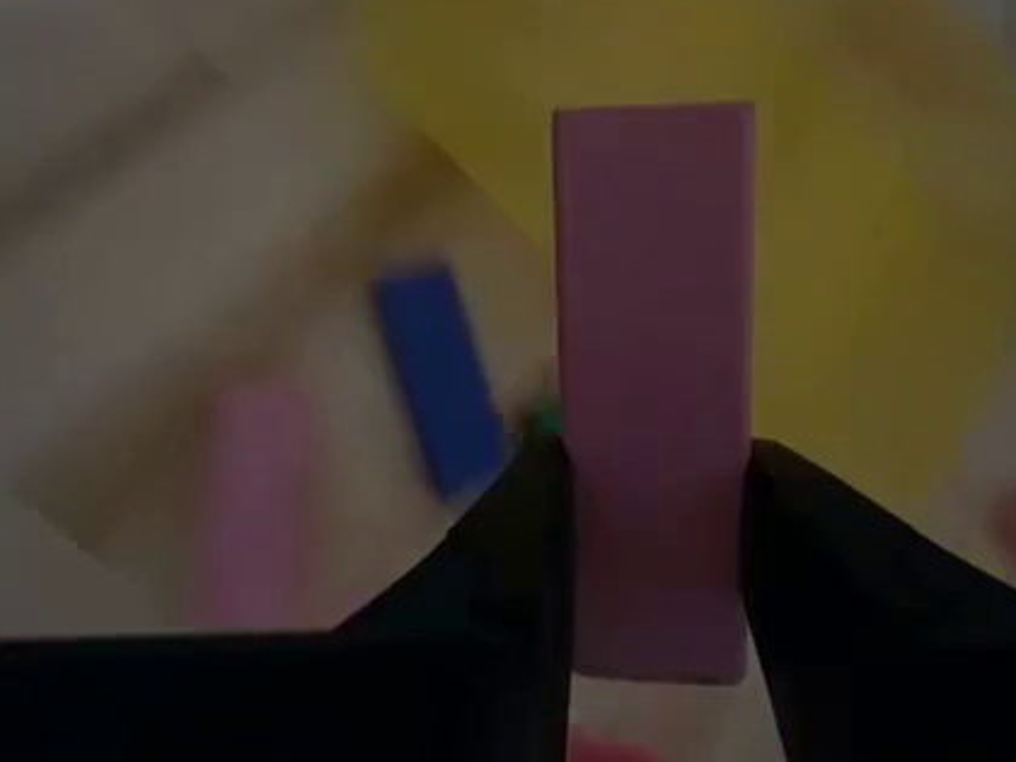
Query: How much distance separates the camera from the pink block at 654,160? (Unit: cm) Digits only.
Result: 9.1
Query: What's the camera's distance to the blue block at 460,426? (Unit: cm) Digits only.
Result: 25.2
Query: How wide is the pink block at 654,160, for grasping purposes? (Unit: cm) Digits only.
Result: 2.2
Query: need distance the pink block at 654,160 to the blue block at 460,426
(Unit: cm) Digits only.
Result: 17.5
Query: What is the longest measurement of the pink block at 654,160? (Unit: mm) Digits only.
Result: 71
